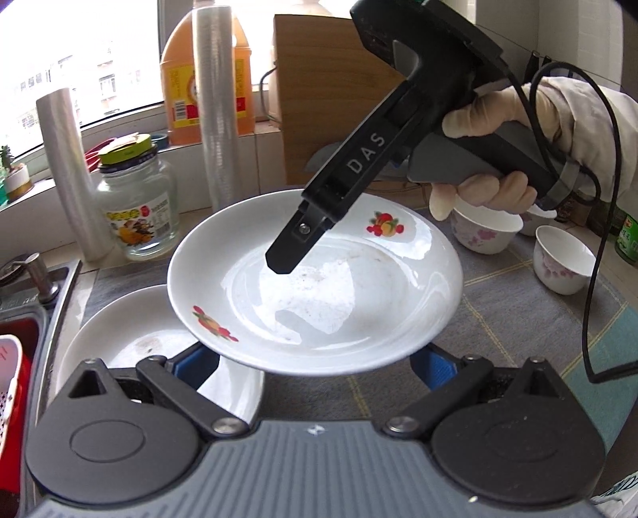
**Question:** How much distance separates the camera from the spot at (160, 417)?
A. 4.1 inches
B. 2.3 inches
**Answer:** B. 2.3 inches

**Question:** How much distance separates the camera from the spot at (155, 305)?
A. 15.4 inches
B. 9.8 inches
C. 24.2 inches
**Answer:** B. 9.8 inches

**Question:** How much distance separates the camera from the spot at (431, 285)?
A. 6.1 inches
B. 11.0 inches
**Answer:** A. 6.1 inches

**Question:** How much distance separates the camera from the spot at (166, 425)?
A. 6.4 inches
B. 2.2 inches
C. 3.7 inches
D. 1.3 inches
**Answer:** B. 2.2 inches

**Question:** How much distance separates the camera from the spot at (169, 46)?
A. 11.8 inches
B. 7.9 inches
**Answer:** A. 11.8 inches

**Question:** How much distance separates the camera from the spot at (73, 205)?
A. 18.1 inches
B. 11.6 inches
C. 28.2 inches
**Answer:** B. 11.6 inches

